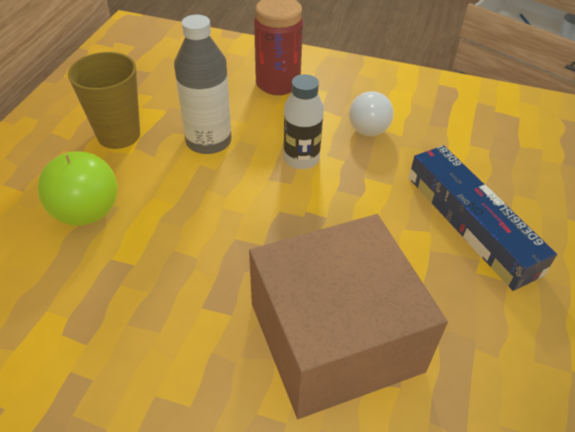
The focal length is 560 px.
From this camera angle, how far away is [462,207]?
0.606 metres

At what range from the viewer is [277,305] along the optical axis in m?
0.455

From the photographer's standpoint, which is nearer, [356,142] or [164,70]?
[356,142]

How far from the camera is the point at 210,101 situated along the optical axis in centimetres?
65.1

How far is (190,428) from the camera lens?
476mm

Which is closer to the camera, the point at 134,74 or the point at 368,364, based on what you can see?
the point at 368,364

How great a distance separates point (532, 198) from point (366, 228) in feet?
0.885

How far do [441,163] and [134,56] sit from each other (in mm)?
493

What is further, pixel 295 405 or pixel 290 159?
pixel 290 159

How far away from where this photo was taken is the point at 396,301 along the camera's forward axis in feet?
1.509

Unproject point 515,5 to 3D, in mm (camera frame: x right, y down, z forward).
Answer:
(721, -664, 1776)

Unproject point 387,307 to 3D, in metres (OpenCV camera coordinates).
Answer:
(0.081, 0.074, 0.456)

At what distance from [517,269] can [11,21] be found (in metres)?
0.705

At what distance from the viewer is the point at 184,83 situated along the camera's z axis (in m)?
0.636

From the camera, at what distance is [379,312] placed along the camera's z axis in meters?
0.452

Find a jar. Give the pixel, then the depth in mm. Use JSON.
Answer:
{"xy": [277, 45], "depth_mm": 729}

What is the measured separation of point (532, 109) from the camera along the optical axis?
0.785 meters

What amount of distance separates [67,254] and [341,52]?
51.2 centimetres
